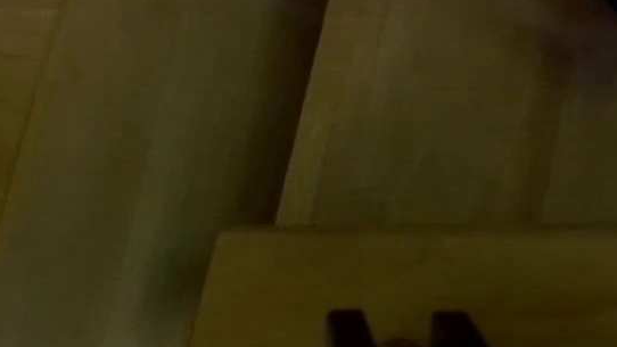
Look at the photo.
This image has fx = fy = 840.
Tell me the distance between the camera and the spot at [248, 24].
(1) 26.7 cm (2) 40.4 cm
2
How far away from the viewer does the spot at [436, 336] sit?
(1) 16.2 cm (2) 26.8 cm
1
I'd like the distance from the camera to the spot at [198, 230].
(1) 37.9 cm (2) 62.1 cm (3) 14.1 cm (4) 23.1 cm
1
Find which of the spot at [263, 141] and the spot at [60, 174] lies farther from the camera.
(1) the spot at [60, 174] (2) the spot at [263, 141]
2
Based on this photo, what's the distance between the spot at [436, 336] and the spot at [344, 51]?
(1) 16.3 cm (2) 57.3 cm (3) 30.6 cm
1
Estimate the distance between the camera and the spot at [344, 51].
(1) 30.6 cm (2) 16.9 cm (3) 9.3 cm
1
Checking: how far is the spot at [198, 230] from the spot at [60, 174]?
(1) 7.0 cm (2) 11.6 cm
1
